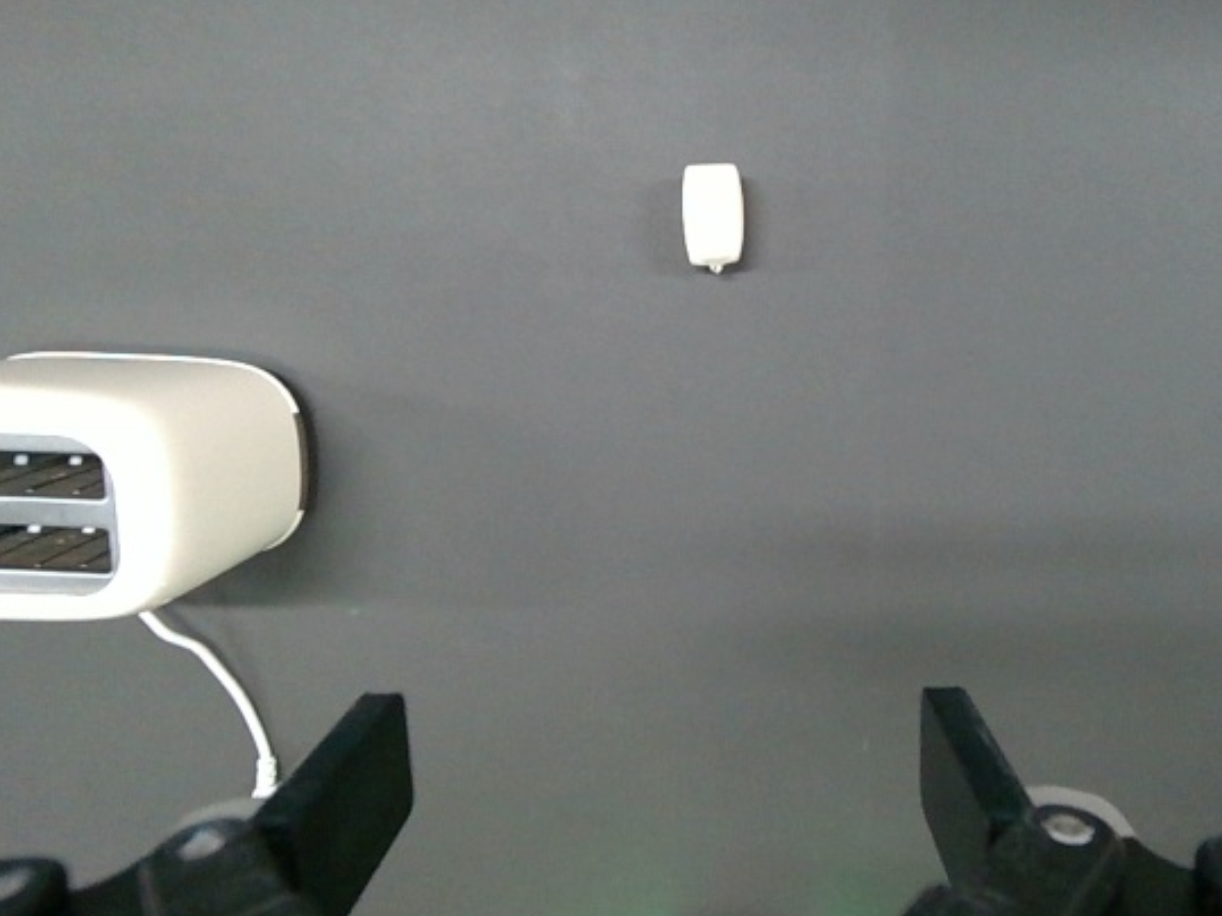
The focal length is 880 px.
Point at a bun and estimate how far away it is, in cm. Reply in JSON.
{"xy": [710, 216], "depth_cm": 55.6}
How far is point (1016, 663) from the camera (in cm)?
63.7
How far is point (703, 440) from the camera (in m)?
0.617
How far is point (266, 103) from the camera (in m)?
0.587
